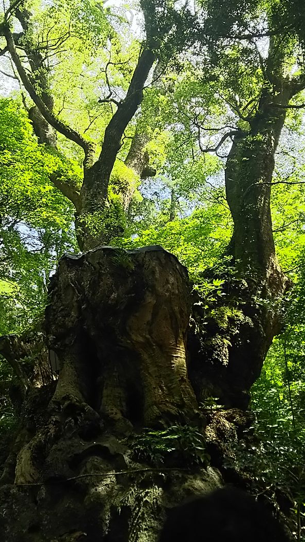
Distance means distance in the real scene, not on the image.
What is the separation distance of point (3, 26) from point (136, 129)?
12.9 ft

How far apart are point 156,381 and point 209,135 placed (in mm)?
6000

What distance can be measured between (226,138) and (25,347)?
17.9 feet

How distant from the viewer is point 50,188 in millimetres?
10177

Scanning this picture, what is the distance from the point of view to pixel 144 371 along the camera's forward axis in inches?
167

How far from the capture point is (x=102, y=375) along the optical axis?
4.51 meters

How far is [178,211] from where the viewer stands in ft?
47.1

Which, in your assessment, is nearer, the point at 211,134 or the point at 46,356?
the point at 46,356

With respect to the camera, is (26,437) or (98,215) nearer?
(26,437)

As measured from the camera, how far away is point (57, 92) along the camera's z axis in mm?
11307

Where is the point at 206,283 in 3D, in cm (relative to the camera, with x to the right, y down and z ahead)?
(65, 15, 496)

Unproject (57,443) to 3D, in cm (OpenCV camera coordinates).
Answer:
(-84, 151, 364)

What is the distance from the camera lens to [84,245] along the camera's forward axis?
699cm

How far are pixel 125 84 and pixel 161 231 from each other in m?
5.40

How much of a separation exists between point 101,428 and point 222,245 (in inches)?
217

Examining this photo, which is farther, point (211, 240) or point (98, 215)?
point (211, 240)

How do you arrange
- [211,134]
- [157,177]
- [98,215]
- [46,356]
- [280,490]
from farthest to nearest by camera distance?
[157,177] > [211,134] > [98,215] > [46,356] > [280,490]

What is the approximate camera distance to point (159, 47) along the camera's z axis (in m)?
6.09

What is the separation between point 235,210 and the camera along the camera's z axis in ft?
22.2

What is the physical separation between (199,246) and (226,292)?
3567mm

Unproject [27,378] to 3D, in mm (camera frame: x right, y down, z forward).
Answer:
(-1569, 1341, 5172)

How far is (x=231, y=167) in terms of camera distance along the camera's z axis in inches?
284

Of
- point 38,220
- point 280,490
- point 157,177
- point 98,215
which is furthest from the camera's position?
point 157,177
